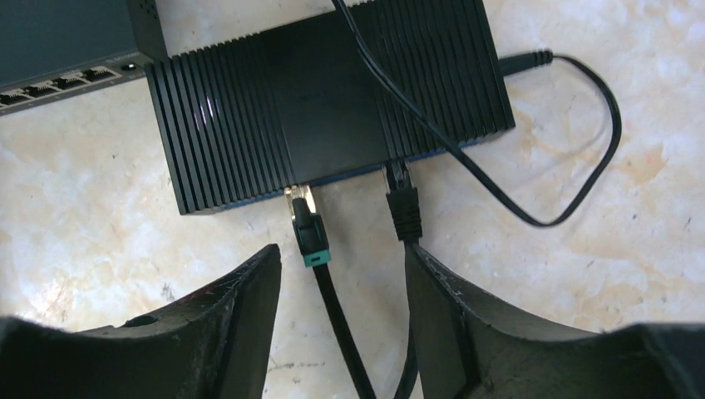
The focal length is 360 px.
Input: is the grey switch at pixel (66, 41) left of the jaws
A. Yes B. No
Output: A
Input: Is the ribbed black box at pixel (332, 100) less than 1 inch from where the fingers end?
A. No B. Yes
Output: A
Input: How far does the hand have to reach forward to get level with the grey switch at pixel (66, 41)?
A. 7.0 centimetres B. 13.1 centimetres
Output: A
